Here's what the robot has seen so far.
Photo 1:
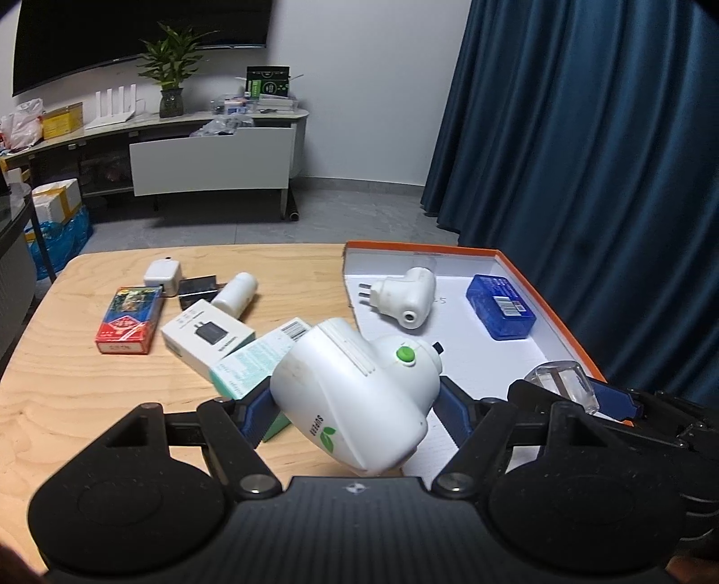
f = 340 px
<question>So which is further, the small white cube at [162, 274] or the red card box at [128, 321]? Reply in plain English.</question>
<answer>Between the small white cube at [162, 274] and the red card box at [128, 321], the greater distance from the camera belongs to the small white cube.</answer>
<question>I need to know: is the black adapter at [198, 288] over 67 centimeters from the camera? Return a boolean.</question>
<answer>False</answer>
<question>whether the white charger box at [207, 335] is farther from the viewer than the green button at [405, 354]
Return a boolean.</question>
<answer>True</answer>
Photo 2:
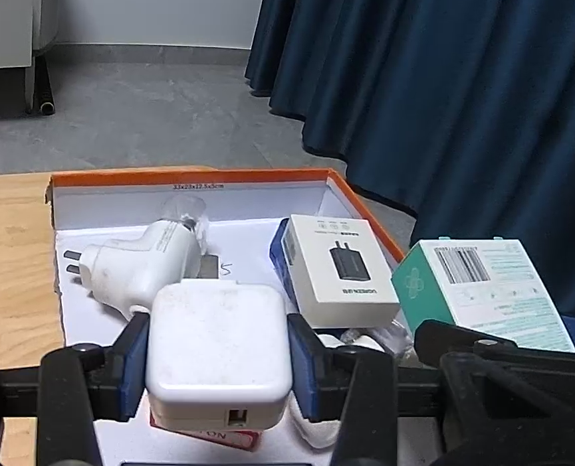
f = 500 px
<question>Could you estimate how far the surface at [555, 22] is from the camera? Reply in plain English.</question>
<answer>The distance from the camera to the surface at [555, 22] comes out to 73.6 centimeters.</answer>
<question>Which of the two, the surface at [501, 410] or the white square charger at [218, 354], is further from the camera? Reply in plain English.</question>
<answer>Between the white square charger at [218, 354] and the surface at [501, 410], the one that lies farther from the camera is the white square charger at [218, 354].</answer>
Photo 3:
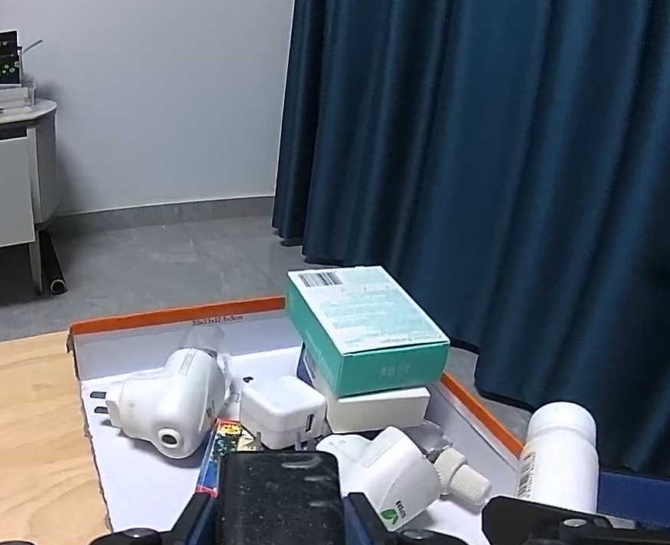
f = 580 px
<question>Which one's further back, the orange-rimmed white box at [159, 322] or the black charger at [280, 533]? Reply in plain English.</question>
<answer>Between the orange-rimmed white box at [159, 322] and the black charger at [280, 533], the object deeper in the scene is the orange-rimmed white box.</answer>
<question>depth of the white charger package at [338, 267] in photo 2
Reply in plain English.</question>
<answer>The white charger package at [338, 267] in photo 2 appears at a camera distance of 29.4 centimeters.</answer>
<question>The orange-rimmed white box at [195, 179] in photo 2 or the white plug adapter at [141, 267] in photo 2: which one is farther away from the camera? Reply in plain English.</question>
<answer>As for the orange-rimmed white box at [195, 179] in photo 2 and the white plug adapter at [141, 267] in photo 2, the farther away is the orange-rimmed white box.</answer>
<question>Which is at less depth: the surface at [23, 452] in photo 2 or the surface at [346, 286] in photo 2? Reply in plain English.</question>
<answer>Between the surface at [23, 452] in photo 2 and the surface at [346, 286] in photo 2, the one that comes first in depth is the surface at [23, 452] in photo 2.</answer>
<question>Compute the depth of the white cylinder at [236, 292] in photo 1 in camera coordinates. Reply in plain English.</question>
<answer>The camera is separated from the white cylinder at [236, 292] in photo 1 by 31.8 centimeters.</answer>
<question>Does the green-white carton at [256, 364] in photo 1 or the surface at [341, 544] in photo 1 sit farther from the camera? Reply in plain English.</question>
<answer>Measured from the camera, the farther of the green-white carton at [256, 364] in photo 1 and the surface at [341, 544] in photo 1 is the green-white carton at [256, 364] in photo 1.</answer>
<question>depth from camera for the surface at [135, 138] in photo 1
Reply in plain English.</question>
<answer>Looking through the camera, the surface at [135, 138] in photo 1 is about 90.9 centimeters away.</answer>
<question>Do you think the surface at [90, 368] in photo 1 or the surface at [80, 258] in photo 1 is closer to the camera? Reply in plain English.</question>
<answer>Of the surface at [90, 368] in photo 1 and the surface at [80, 258] in photo 1, the shallower in depth is the surface at [90, 368] in photo 1.</answer>
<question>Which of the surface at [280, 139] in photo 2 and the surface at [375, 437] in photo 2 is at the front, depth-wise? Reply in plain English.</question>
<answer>Measured from the camera, the closer of the surface at [280, 139] in photo 2 and the surface at [375, 437] in photo 2 is the surface at [375, 437] in photo 2.</answer>
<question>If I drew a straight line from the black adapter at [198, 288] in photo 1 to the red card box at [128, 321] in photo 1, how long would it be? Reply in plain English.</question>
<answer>Taking depth into account, the black adapter at [198, 288] in photo 1 and the red card box at [128, 321] in photo 1 are 8.4 centimeters apart.</answer>
